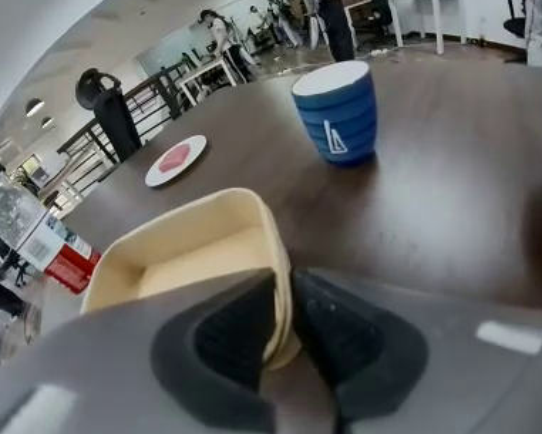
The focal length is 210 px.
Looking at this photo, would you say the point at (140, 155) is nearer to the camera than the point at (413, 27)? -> Yes
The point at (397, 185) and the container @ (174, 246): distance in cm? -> Approximately 20.8 centimeters
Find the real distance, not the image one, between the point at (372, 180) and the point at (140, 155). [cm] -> Approximately 69.4 centimeters
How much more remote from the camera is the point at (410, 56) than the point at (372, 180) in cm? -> Approximately 162.6 centimeters
